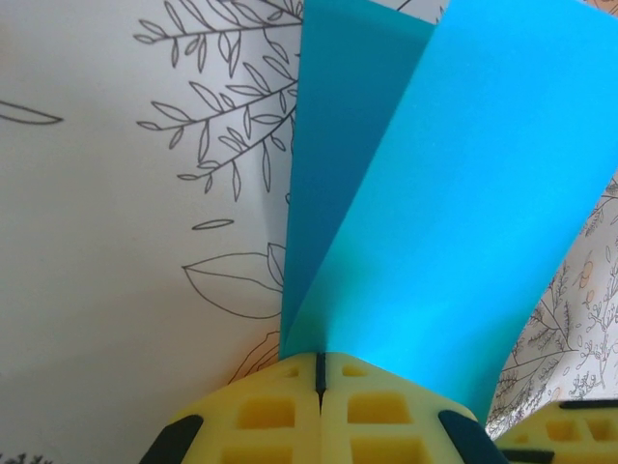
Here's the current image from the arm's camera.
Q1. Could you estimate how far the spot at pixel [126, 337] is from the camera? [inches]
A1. approximately 2.6 in

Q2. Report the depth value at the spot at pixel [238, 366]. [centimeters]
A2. approximately 8.2 cm

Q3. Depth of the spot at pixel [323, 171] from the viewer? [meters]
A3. approximately 0.079 m

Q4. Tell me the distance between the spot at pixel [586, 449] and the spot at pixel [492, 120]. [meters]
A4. approximately 0.109 m

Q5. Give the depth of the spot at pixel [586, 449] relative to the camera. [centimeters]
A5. approximately 12.0 cm

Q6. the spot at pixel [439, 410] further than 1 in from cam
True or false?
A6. true

